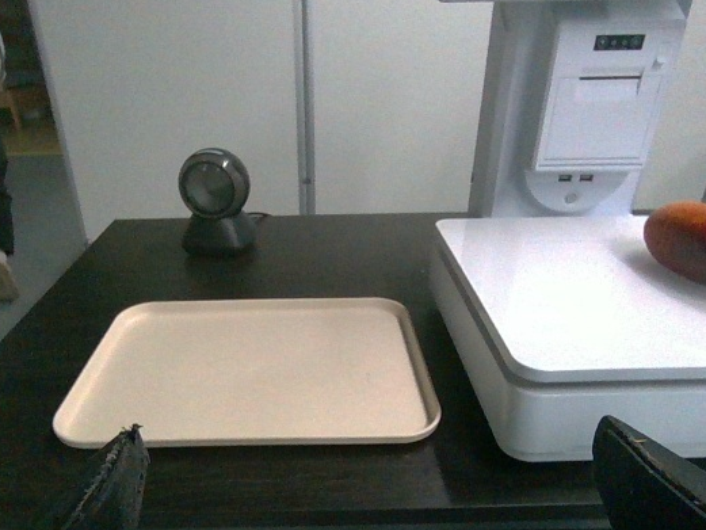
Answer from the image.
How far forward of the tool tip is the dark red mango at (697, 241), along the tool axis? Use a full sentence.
Along the gripper's pointing direction, the dark red mango at (697, 241) lies ahead of the fingertips by 31.3 centimetres.

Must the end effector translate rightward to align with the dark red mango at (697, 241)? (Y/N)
Y

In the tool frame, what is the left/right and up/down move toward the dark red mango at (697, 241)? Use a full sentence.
Aligning the claw with the dark red mango at (697, 241) in the gripper's own frame takes 28.3 centimetres right and 8.3 centimetres down.

